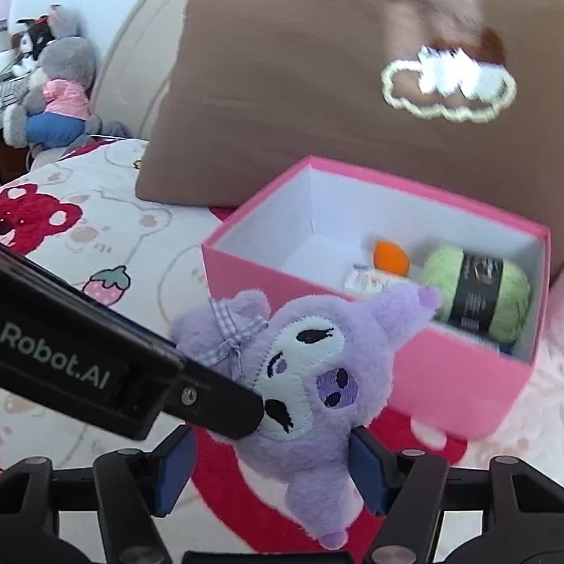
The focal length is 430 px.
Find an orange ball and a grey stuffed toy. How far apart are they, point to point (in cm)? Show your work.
Orange ball: at (390, 257), depth ≈ 44.2 cm
Grey stuffed toy: at (52, 113), depth ≈ 91.1 cm
Gap in the image plane ≈ 86.2 cm
Depth gap = 91.1 - 44.2 = 46.9 cm
Distance = √(gap in the image plane² + depth gap²) = √(86.2² + 46.9²) = 98.1 cm
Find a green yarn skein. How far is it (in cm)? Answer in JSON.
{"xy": [441, 271], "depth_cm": 38.5}
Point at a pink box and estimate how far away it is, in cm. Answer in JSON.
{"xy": [294, 242], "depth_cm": 50.7}
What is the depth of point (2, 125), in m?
0.939
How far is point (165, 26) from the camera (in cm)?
70.5
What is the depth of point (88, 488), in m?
0.086
